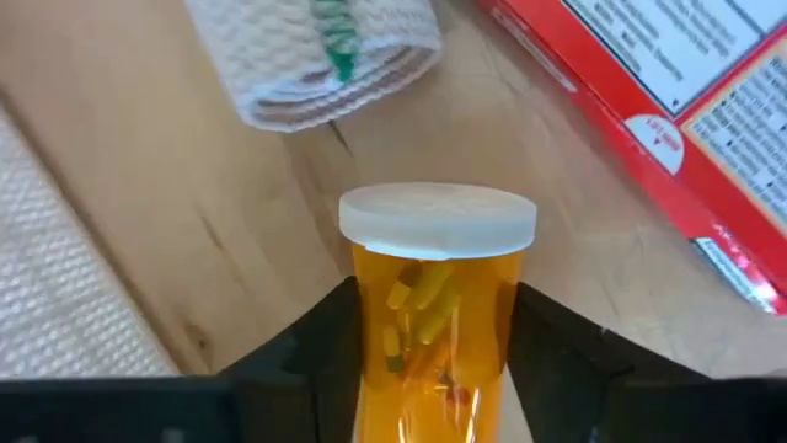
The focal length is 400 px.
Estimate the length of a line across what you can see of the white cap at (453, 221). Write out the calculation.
Physical size ≈ 4.4 cm
Opposite edges: (338, 221), (536, 221)
Apparent size = 536 − 338 = 198 px
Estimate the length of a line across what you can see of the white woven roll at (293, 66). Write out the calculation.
Physical size ≈ 5.5 cm
Opposite edges: (215, 66), (431, 66)
Apparent size = 431 − 215 = 216 px
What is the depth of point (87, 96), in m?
0.14
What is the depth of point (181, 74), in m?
0.14
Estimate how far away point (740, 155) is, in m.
0.09
